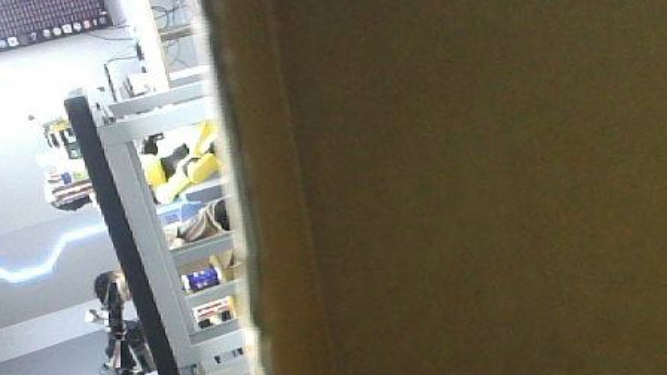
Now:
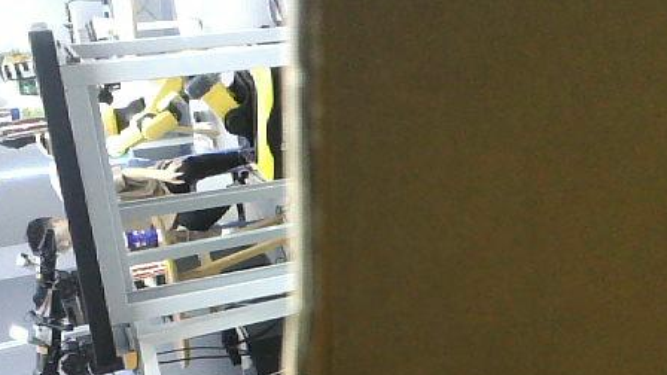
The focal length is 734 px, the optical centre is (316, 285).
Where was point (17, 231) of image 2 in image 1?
[85, 288]
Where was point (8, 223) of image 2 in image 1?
[76, 283]
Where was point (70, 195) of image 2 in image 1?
[122, 248]
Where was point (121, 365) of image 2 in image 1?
out of view
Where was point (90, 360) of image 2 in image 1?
out of view
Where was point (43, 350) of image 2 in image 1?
out of view
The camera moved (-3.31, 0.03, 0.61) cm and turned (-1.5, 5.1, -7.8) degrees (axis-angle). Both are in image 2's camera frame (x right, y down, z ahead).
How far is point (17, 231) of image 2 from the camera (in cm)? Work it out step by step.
In image 1: (85, 288)
Lens distortion: small
Without the rotation = (85, 288) rotated by (1.5, -5.1, 7.8) degrees = (14, 232)
Parallax in x = 14 − 17 = -3 px, too small to triangulate
Depth ≈ 532.8 cm
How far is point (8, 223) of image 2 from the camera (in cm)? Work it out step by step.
In image 1: (76, 283)
Lens distortion: small
Without the rotation = (76, 283) rotated by (1.5, -5.1, 7.8) degrees = (5, 225)
Parallax in x = 5 − 8 = -3 px, too small to triangulate
Depth ≈ 529.1 cm
